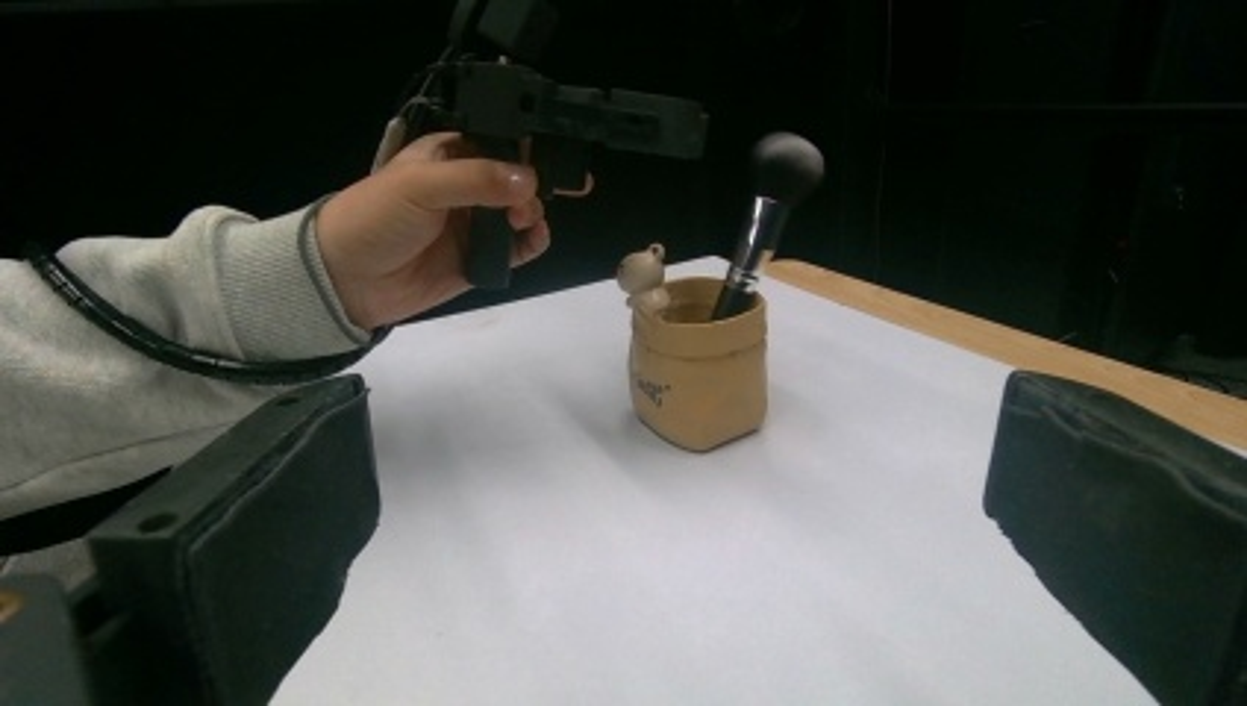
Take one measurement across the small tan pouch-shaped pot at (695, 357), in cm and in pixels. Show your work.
True size ≈ 7.3 cm
Edge pixels: (630, 363), (763, 363)
Size in pixels = 763 - 630 = 133 px
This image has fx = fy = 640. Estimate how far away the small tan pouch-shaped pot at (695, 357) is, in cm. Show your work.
Depth = focal length * true size / size in pixels = 640 * 7.3 / 133 = 35.1 cm
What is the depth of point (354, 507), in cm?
8.3
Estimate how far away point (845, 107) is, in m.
1.372
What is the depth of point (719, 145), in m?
1.239
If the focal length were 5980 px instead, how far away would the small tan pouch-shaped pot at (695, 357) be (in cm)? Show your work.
Depth = focal length * true size / size in pixels = 5980 * 7.3 / 133 = 328.2 cm
